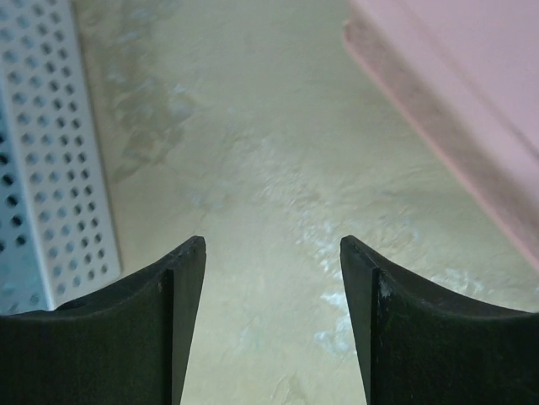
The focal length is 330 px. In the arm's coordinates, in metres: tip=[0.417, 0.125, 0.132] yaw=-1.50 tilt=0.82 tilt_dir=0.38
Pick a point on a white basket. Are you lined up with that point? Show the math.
White basket: at (59, 252)
Where the gripper would land, going straight down: (321, 209)
Gap right in the image ≈ -0.198 m
Gap up in the image ≈ -0.034 m
Image right, in the arm's axes = (cos(yaw), sin(yaw)) = (cos(-1.50), sin(-1.50)) = (0.071, -0.997)
Image up, in the arm's axes = (-sin(yaw), cos(yaw)) = (0.997, 0.071)
Move = gap right · image right + gap up · image up = -0.198 · (0.071, -0.997) + (-0.034) · (0.997, 0.071) = (-0.048, 0.195) m
Goal = tip + move = (0.417, 0.125) + (-0.048, 0.195) = (0.369, 0.320) m
Distance to move = √((-0.048)² + 0.195²) = 0.201 m
Lined up (within 0.02 m)? 0.201 ≥ 0.02, so no
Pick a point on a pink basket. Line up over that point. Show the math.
Pink basket: at (456, 62)
Where the gripper would land, going straight down: (321, 209)
Gap right in the image ≈ 0.077 m
Gap up in the image ≈ 0.080 m
Image right, in the arm's axes = (cos(yaw), sin(yaw)) = (cos(-1.50), sin(-1.50)) = (0.071, -0.997)
Image up, in the arm's axes = (-sin(yaw), cos(yaw)) = (0.997, 0.071)
Move = gap right · image right + gap up · image up = 0.077 · (0.071, -0.997) + 0.080 · (0.997, 0.071) = (0.085, -0.071) m
Goal = tip + move = (0.417, 0.125) + (0.085, -0.071) = (0.502, 0.054) m
Distance to move = √(0.085² + (-0.071)²) = 0.111 m
Already lined up (within 0.02 m)? 0.111 ≥ 0.02, so no
